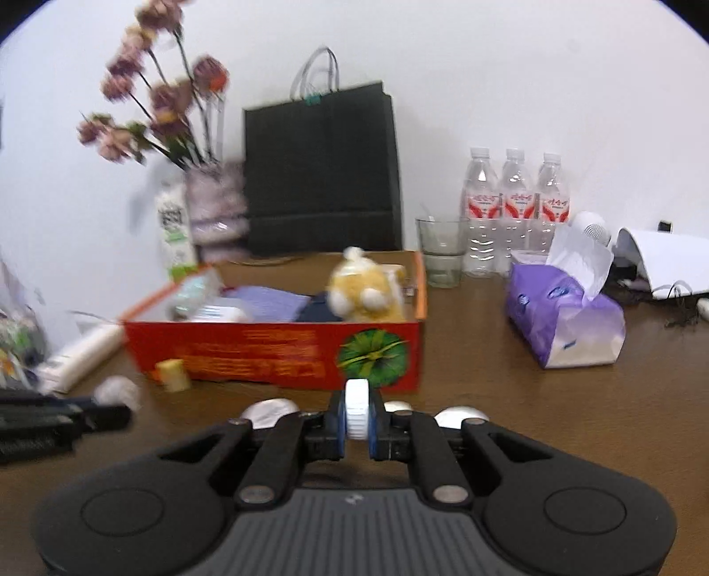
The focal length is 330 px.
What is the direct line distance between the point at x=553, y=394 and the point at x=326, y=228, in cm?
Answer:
approximately 38.9 cm
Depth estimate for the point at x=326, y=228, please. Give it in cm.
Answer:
approximately 49.5 cm
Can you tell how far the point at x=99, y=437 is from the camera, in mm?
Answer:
approximately 225 mm
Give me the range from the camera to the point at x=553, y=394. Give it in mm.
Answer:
approximately 248 mm
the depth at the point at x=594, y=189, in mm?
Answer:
approximately 448 mm
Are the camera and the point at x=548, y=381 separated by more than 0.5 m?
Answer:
no
